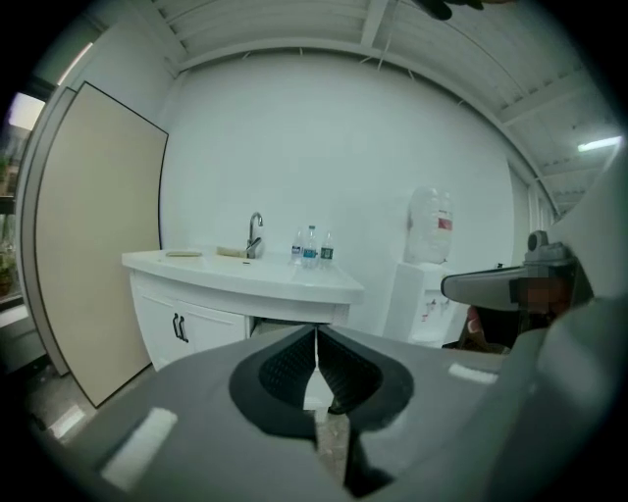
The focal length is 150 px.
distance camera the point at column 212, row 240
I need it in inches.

35.3 in.

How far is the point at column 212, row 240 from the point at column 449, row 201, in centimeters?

151.4 cm.

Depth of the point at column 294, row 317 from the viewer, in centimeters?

45.6 cm.

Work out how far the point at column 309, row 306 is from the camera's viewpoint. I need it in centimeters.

45.2 cm.

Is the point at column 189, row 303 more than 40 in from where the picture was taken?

Nope.

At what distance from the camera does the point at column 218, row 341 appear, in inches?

18.1 in.

